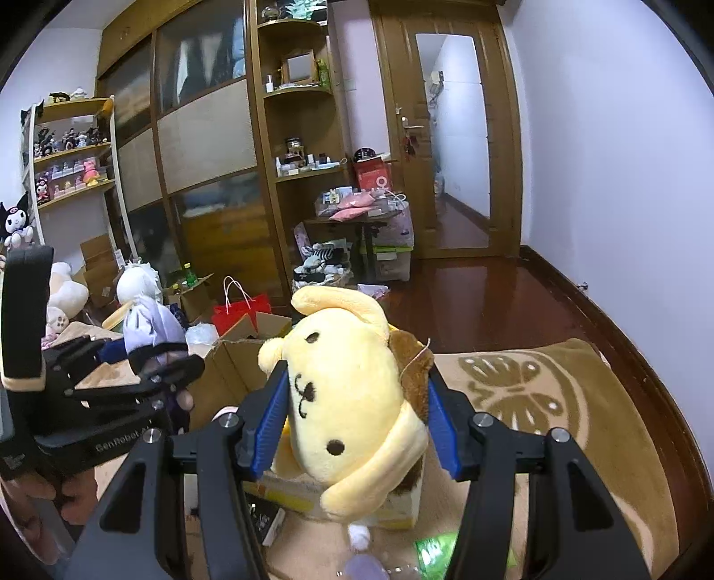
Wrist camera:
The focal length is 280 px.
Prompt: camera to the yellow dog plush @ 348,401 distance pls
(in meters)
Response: 0.093 meters

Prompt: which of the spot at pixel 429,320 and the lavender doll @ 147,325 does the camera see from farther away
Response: The spot at pixel 429,320

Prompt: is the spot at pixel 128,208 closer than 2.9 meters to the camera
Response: Yes

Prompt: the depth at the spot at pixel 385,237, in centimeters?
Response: 145.2 centimeters

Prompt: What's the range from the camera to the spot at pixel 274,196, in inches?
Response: 47.7 inches

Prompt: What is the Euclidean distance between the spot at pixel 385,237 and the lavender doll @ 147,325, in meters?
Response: 1.380 meters

